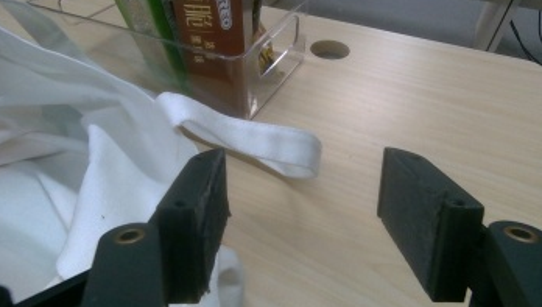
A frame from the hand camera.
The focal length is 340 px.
Please tell me the depth of the spot at <207, 187> as seen from the camera. [metres] No need to be exact. -> 0.08
Which is the more faraway one, the spot at <287, 155> or the spot at <433, 21>? -> spot at <433, 21>
Is the spot at <259, 117> more in the foreground than the spot at <239, 175>? -> No
camera to the spot at <49, 162> longer than camera to the spot at <447, 81>? -> No
